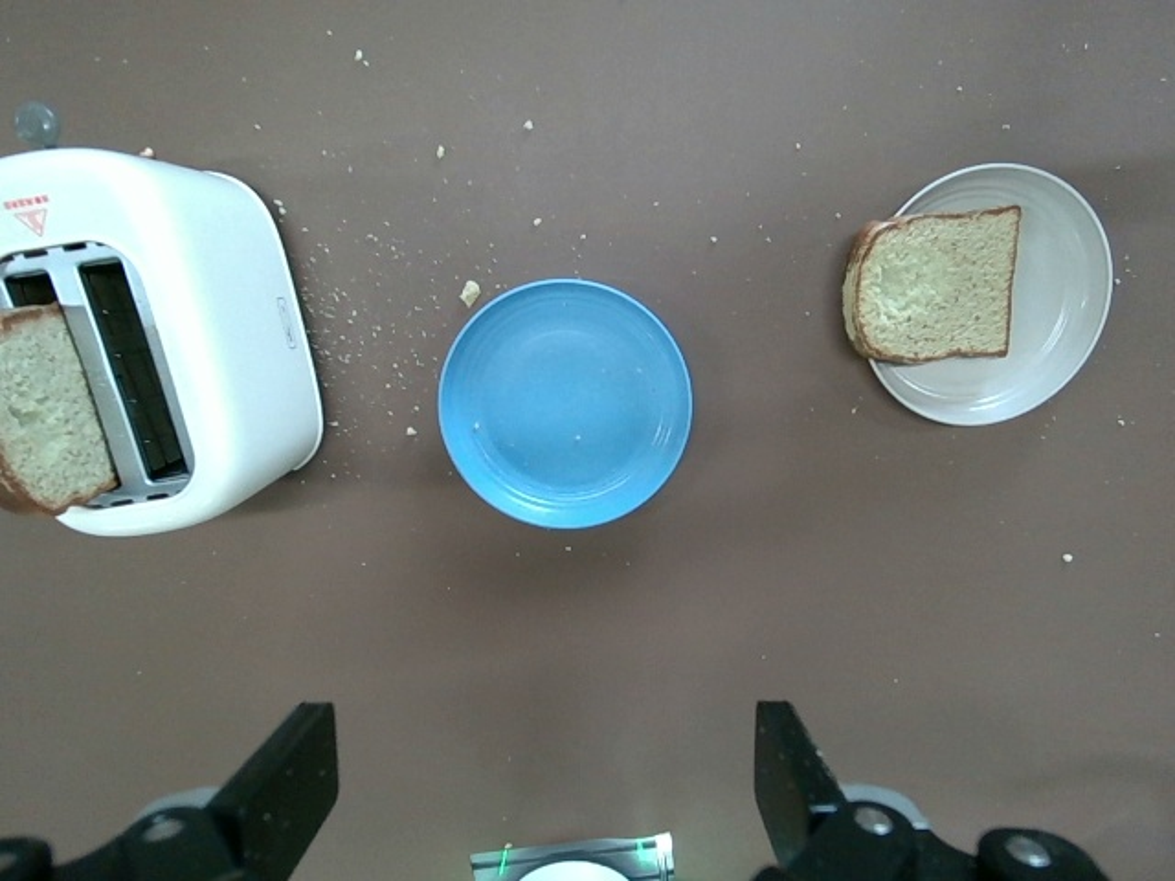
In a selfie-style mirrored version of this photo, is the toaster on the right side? yes
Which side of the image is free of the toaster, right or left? right
